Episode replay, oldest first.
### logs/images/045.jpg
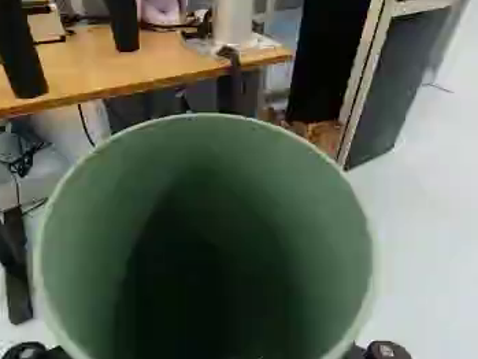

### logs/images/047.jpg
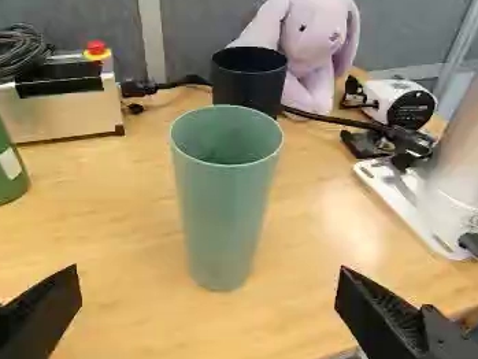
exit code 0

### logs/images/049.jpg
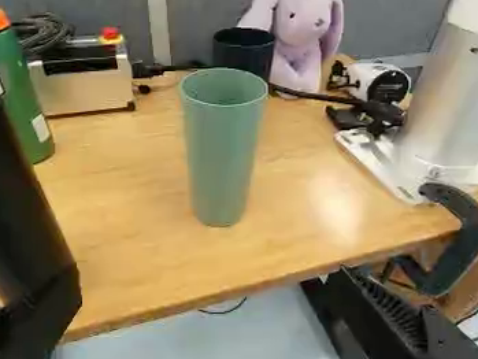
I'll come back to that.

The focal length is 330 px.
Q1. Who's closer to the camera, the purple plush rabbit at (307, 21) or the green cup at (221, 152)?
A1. Of the purple plush rabbit at (307, 21) and the green cup at (221, 152), the one in front from the camera's view is the green cup.

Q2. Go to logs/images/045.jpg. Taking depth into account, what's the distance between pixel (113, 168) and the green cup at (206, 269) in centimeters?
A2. The direct distance between pixel (113, 168) and the green cup at (206, 269) works out to 7.9cm.

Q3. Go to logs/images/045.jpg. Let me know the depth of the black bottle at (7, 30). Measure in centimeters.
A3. The black bottle at (7, 30) appears at a camera distance of 58.9cm.

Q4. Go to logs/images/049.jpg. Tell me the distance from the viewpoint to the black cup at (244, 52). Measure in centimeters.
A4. The range from the camera to the black cup at (244, 52) is 42.3cm.

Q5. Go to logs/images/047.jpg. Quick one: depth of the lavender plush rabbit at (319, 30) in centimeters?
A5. The distance between the lens and the lavender plush rabbit at (319, 30) is 53.2cm.

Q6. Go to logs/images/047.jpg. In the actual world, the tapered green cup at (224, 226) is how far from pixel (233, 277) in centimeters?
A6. In the real scene, the tapered green cup at (224, 226) and pixel (233, 277) are separated by 8.0cm, point to point.

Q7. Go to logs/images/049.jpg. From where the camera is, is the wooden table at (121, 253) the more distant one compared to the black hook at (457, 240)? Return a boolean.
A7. False

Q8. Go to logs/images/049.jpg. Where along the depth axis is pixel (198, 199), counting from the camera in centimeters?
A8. Pixel (198, 199) is at a depth of 38.3cm.

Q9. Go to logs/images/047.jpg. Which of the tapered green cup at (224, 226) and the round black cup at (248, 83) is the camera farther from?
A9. Of the tapered green cup at (224, 226) and the round black cup at (248, 83), the one farther from the camera is the round black cup.

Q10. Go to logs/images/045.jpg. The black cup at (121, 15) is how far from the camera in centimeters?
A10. The photo places the black cup at (121, 15) at a depth of 88.5cm.

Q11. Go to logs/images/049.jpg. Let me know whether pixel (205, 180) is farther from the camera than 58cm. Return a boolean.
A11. False

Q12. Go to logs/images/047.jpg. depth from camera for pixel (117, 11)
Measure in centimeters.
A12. The range from the camera to pixel (117, 11) is 60.4cm.

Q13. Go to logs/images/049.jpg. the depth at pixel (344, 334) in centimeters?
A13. The estimated depth of pixel (344, 334) from the camera is 96.5cm.

